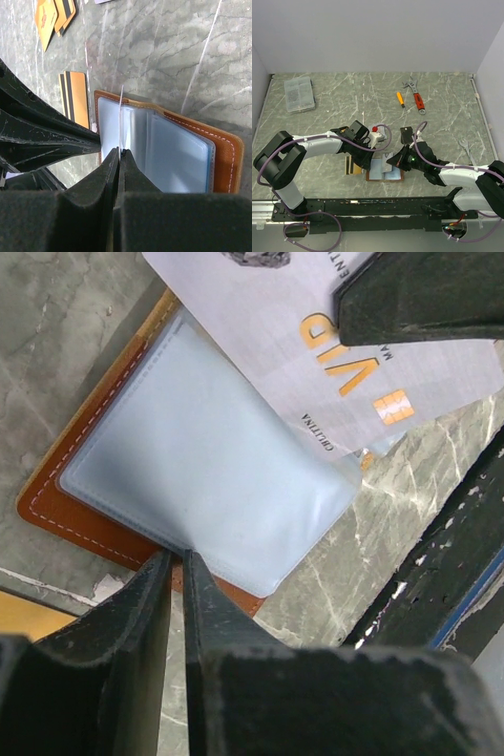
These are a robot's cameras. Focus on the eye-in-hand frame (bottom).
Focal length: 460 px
**Question:** Say the depth of the silver card at pixel [255, 315].
[A] 11.0 centimetres
[B] 6.6 centimetres
[C] 4.0 centimetres
**Answer:** A

**Question:** L/R offset to the silver card at pixel [255, 315] from the tips?
[A] 2.1 centimetres to the right
[B] 2.1 centimetres to the left
**Answer:** A

